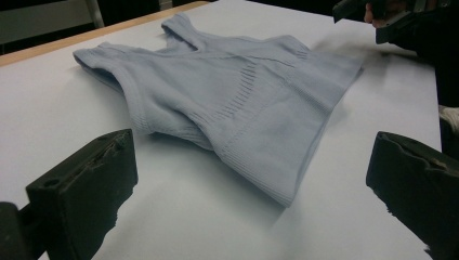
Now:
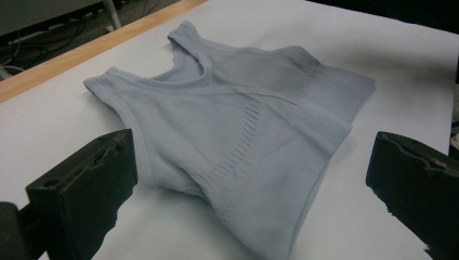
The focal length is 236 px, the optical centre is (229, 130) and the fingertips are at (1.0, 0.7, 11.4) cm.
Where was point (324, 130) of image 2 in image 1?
[320, 89]
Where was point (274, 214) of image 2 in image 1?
[276, 155]
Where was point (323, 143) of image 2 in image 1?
[320, 100]
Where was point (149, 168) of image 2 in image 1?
[143, 110]
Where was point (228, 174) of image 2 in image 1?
[227, 118]
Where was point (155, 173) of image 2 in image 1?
[149, 115]
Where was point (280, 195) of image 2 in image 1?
[282, 141]
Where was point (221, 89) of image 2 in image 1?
[217, 54]
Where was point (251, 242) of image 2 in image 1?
[255, 173]
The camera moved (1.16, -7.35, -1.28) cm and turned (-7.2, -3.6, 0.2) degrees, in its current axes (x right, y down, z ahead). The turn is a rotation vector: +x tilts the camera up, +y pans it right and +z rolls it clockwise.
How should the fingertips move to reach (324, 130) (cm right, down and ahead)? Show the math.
Match in image 1: (320, 89)
Lens distortion: small
Corrected for the turn = (320, 89) rotated by (7.2, 3.6, -0.2) degrees = (340, 56)
Parallax in y = 56 - 130 = -74 px
Pixels from centre = 56 - 130 = -74 px
Depth = (focal length · move down - pixels from centre · move ahead) / parallax = (236 · (-7.35) - (-74) · (-1.28)) / (-74) = (-1734.6 - 94.72) / (-74) = -1829.32 / (-74) = 24.7 cm
Right of the camera = (x - centre x) · depth / focal length = (324 - 229) · 24.7 / 236 = 9.9 cm
Down from the camera = (y - centre y) · depth / focal length = (130 - 130) · 24.7 / 236 = 0.0 cm
Offset = (right, down, depth) - fingertips = (9.9, 0.0, 24.7) - (1.0, 0.7, 11.4) = (8.9, -0.7, 13.3) cm
Would closing now pinch that exact spot? no
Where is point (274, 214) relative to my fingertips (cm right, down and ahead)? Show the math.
Match in image 1: (276, 155)
Lens distortion: small
Corrected for the turn = (276, 155) rotated by (7.2, 3.6, -0.2) degrees = (291, 125)
Parallax in y = 125 - 214 = -89 px
Pixels from centre = 125 - 130 = -5 px
Depth = (focal length · move down - pixels from centre · move ahead) / parallax = (236 · (-7.35) - (-5) · (-1.28)) / (-89) = (-1734.6 - 6.4) / (-89) = -1741 / (-89) = 19.6 cm
Right of the camera = (x - centre x) · depth / focal length = (274 - 229) · 19.6 / 236 = 3.7 cm
Down from the camera = (y - centre y) · depth / focal length = (214 - 130) · 19.6 / 236 = 7.0 cm
Offset = (right, down, depth) - fingertips = (3.7, 7.0, 19.6) - (1.0, 0.7, 11.4) = (2.7, 6.3, 8.2) cm
Would closing now pinch that exact spot? no
